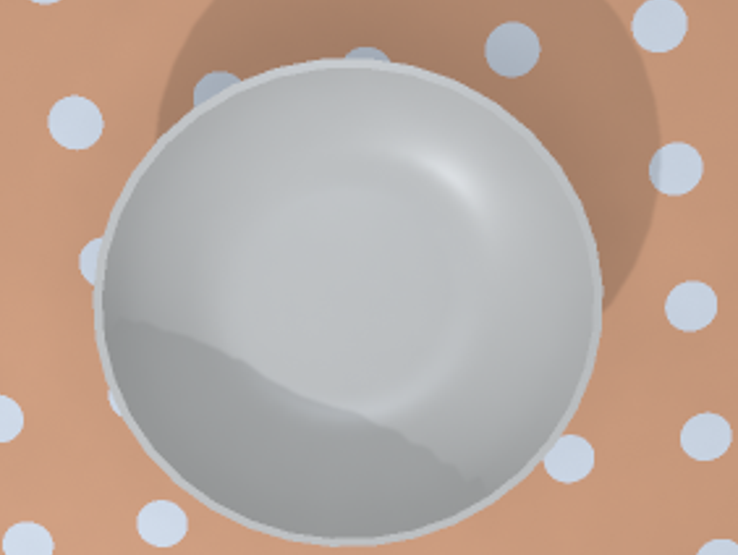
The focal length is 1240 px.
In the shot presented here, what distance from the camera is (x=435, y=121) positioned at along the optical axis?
410 millimetres

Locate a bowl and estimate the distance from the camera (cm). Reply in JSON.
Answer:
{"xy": [346, 302], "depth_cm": 44.0}

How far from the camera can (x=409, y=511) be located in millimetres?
439

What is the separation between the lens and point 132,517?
46.5 cm

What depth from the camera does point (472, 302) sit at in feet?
1.45

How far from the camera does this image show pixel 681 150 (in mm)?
432
